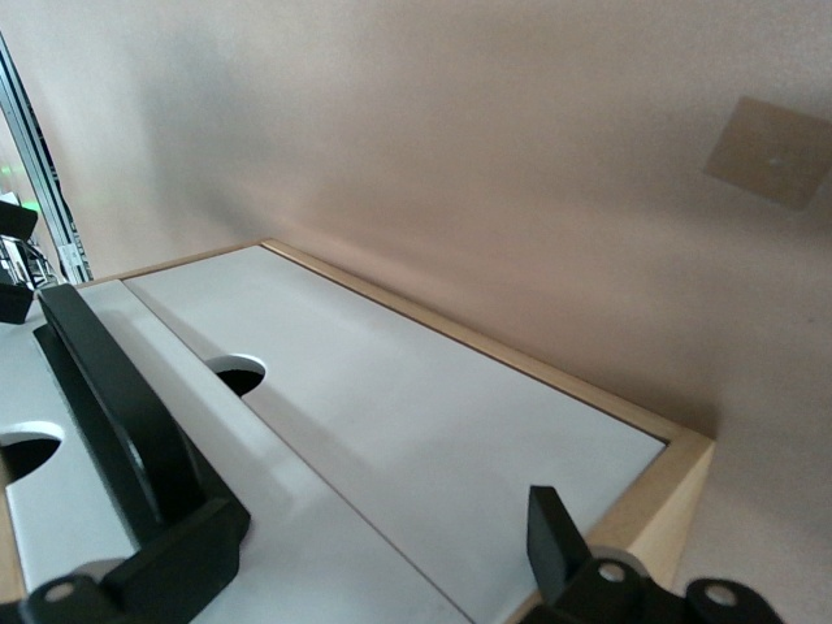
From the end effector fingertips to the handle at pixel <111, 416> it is 3.5in.
